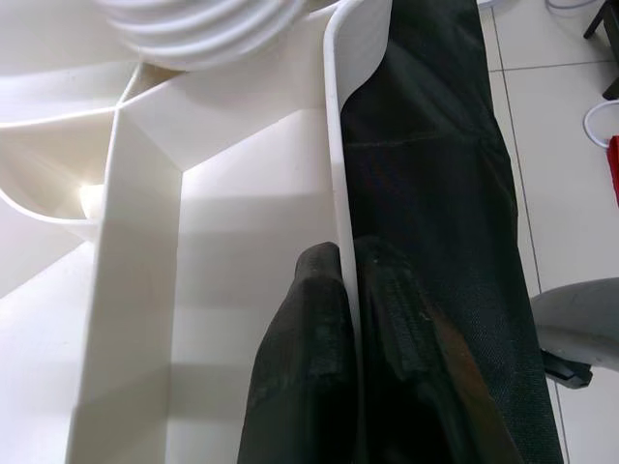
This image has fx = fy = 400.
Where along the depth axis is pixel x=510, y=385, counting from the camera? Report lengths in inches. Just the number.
4.0
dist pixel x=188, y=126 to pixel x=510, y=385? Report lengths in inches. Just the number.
5.1
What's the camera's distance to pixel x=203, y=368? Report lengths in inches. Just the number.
5.1
